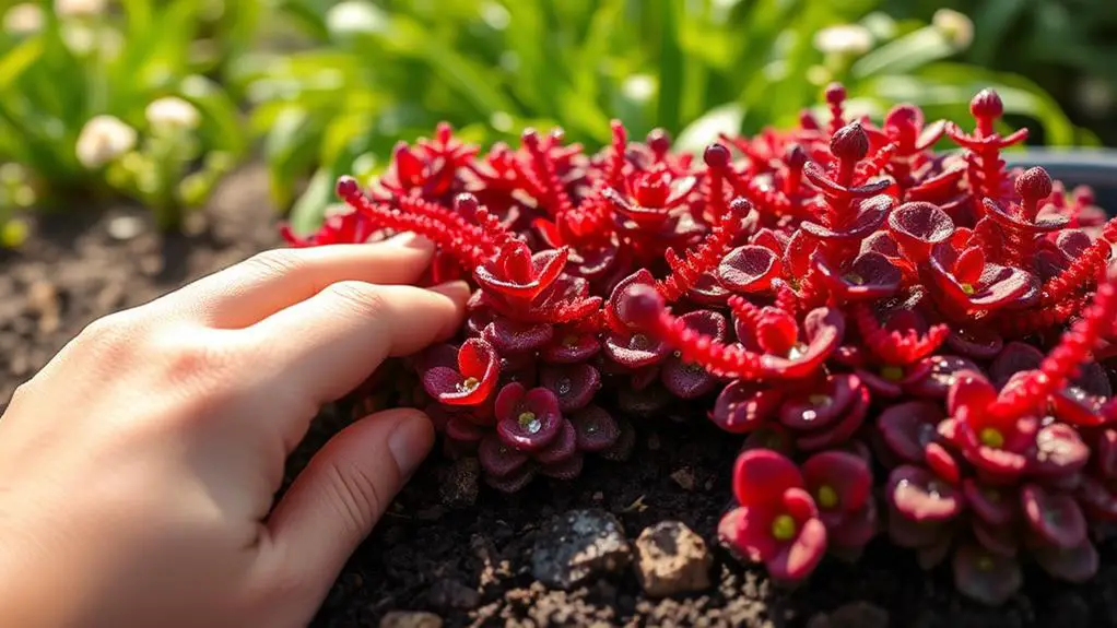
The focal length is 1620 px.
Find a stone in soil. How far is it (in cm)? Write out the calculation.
Pixel: (579, 548)
Edges: (531, 565), (623, 533)
Size in the image = sqrt((623 - 531)^2 + (565 - 533)^2) = 97 px
True size ≈ 2.6 cm
Depth = focal length * true size / size in the image = 1620 * 2.6 / 97 = 43.4 cm
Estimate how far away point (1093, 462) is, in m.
0.41
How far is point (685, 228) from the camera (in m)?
0.49
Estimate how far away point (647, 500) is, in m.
0.45
